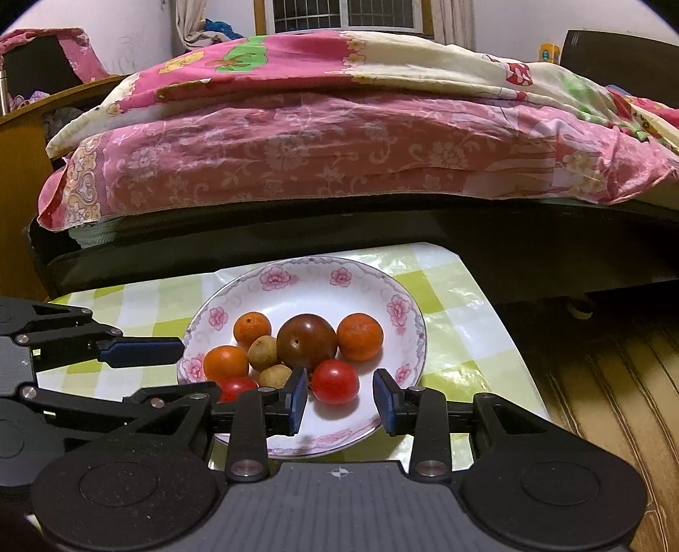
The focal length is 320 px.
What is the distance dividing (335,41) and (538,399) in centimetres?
42.7

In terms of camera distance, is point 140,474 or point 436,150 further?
point 436,150

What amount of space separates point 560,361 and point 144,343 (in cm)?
68.2

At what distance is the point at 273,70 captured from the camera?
0.947 ft

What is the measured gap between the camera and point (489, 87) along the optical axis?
0.28 meters

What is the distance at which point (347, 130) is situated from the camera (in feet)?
0.89

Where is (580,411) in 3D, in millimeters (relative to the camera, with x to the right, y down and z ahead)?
(447, 211, 436)

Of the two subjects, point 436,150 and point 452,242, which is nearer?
point 436,150

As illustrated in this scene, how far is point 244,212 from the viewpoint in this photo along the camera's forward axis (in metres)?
0.31

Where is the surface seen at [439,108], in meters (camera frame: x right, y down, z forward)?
(0.101, -0.197, 0.272)

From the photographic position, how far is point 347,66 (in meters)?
0.30

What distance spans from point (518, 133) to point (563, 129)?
76 millimetres

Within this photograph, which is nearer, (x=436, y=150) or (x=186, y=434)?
(x=186, y=434)

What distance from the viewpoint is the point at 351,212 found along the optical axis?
31.2cm

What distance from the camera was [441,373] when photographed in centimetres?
21.9

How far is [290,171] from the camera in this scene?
29.1 cm

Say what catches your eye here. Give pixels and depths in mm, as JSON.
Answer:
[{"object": "dark plum", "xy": [307, 342], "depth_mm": 203}, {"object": "white floral plate", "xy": [408, 323], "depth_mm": 225}, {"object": "pink floral quilt", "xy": [340, 140], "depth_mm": 276}]

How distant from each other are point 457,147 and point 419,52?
0.468 ft
